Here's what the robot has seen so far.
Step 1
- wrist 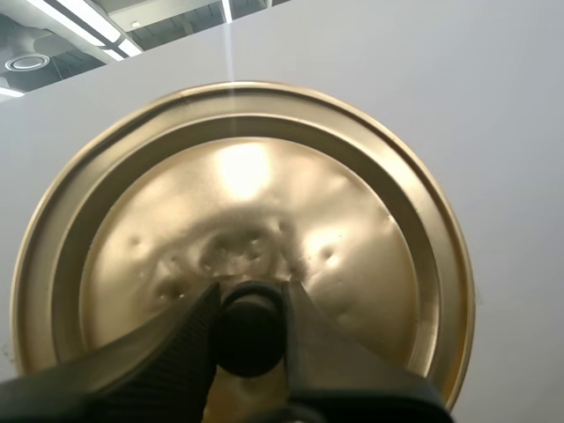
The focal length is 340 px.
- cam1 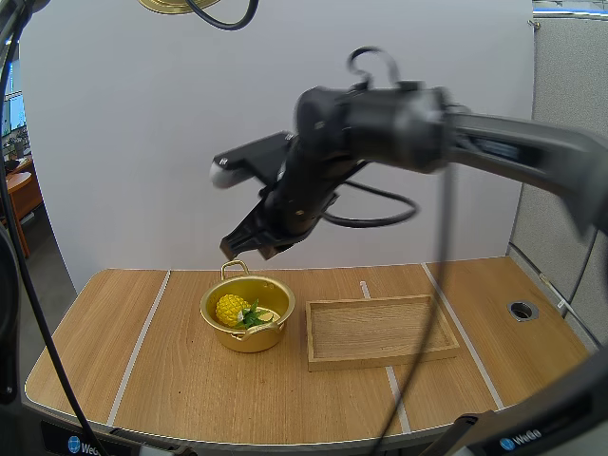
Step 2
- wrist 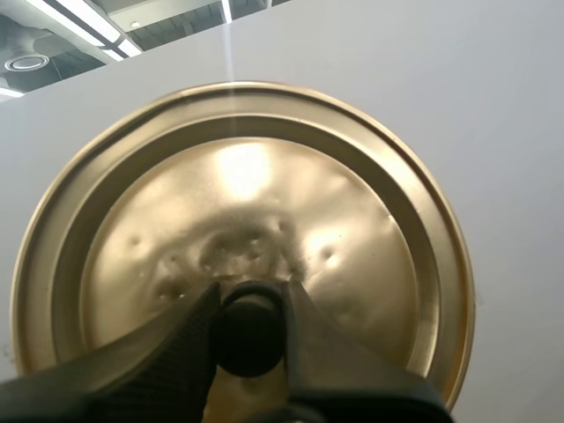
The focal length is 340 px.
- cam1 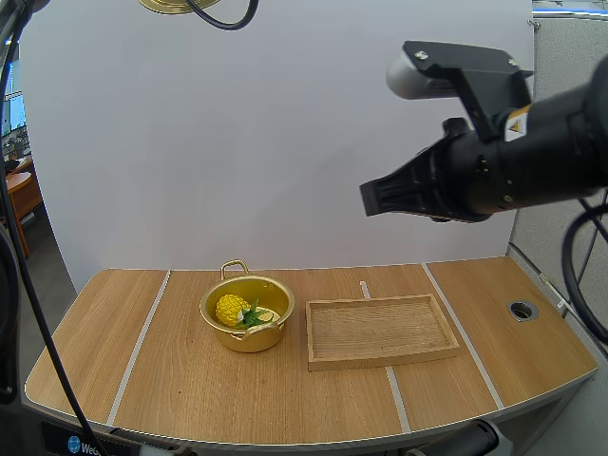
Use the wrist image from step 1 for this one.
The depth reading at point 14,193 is 27.2 cm.
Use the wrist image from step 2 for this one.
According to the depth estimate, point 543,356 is 26.1 cm from the camera.
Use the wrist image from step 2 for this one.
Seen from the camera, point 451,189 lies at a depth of 28.1 cm.
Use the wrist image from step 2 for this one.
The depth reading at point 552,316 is 26.6 cm.
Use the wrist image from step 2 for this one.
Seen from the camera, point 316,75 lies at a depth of 29.0 cm.
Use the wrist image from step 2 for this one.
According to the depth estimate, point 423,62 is 29.6 cm from the camera.
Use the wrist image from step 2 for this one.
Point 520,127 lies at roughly 28.9 cm from the camera.
